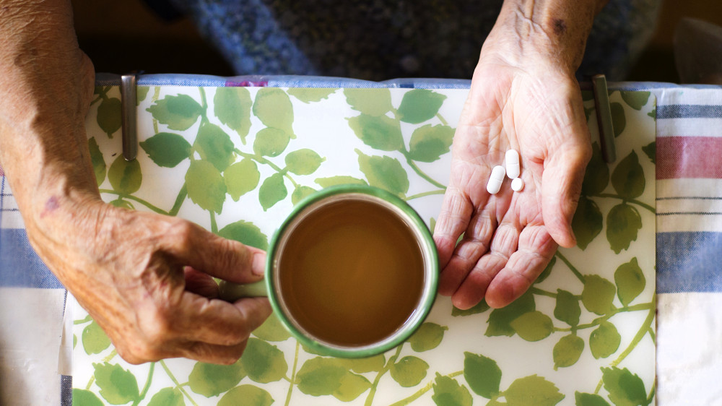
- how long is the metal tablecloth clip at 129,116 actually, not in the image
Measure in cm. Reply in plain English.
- It's about 5.1 cm long.
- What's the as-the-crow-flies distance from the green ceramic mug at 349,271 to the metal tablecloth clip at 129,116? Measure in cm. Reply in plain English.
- They're about 16.3 cm apart.
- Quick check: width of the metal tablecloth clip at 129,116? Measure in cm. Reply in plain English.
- Probably around 0.9 cm.
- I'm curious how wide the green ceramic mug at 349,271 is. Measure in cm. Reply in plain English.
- Roughly 9.1 cm.
